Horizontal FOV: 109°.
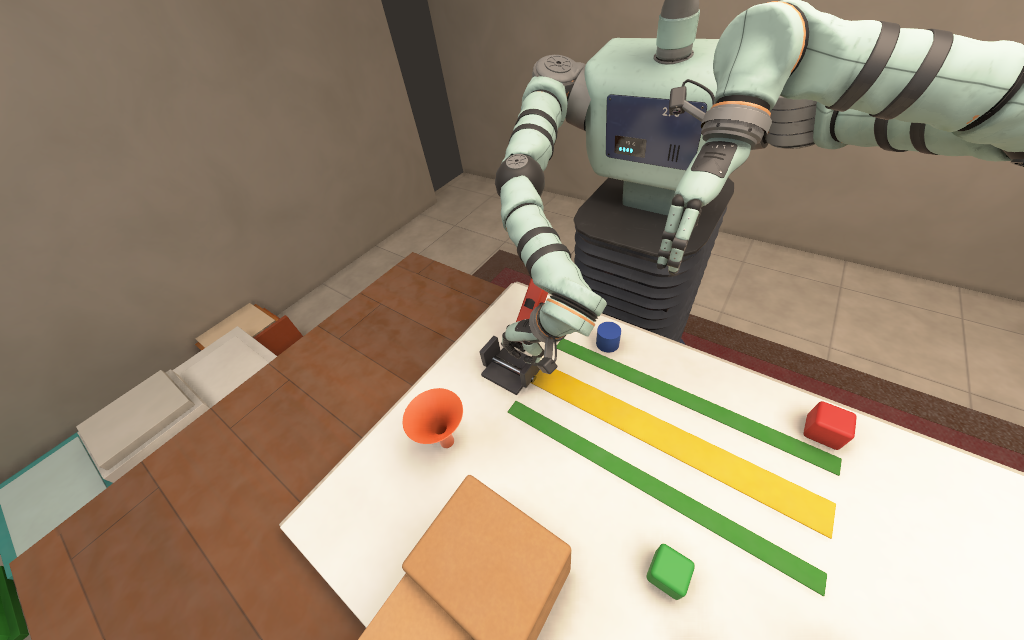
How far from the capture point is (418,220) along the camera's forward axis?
9.084ft

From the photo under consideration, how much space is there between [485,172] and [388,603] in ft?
10.174

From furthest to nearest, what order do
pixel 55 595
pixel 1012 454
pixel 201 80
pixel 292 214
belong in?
pixel 292 214 → pixel 201 80 → pixel 1012 454 → pixel 55 595

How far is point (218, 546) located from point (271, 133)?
6.340 ft

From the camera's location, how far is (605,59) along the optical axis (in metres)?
0.722

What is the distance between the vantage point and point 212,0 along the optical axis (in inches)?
59.22

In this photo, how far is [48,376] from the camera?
59.30 inches

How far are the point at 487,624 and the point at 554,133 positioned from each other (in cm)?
76.9

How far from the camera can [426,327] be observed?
906mm

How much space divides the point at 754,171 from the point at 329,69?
7.648ft

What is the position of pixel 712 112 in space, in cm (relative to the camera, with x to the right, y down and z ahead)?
(21.0, -21.8, 38.5)

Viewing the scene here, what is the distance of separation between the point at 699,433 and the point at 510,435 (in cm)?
32.6

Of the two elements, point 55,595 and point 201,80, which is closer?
point 55,595

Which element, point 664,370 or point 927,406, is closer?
point 664,370

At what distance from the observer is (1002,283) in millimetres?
1695

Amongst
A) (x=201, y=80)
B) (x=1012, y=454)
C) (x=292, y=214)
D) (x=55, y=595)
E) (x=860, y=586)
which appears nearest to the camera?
(x=860, y=586)

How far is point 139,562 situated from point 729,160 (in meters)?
1.042

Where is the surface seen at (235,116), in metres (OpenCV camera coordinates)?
(-1.278, -0.941, 1.699)

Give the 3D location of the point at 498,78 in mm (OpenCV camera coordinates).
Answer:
(-91, -1625, 2474)

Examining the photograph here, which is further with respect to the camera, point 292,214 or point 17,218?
point 292,214

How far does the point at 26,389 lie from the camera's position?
1.469 meters

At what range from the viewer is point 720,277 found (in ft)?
6.611

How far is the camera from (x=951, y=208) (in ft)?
5.352
